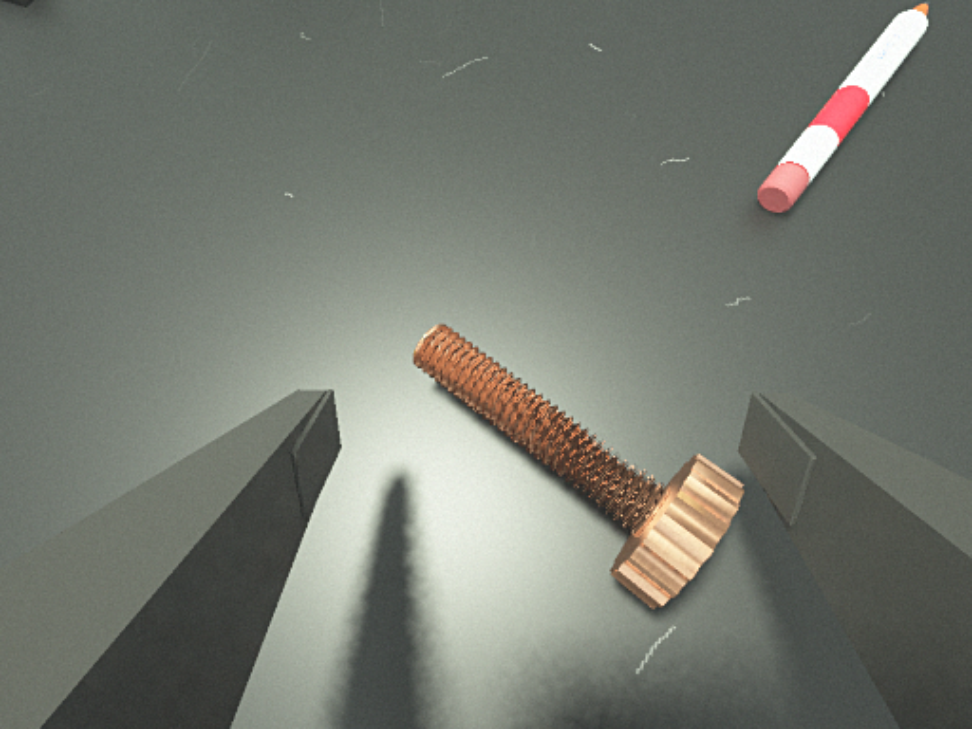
Q: in the gripper's own frame, how should the end effector translate to align with the marker? Use millimetres. Use signs: + is right and up.
Answer: [115, 64]
Is moving up or moving down in the wrist cam view what aims the gripper at the bolt?
Answer: down
how much further forward from the jaw tips to the marker
Use millimetres.
Answer: 113
To grab the bolt, do I steer left or right?
Answer: right
how far do my fingers have to go to hit the point at (357, 483), each way
Use millimetres. Count right and up and forward as positive.
Answer: [-53, -40, 27]
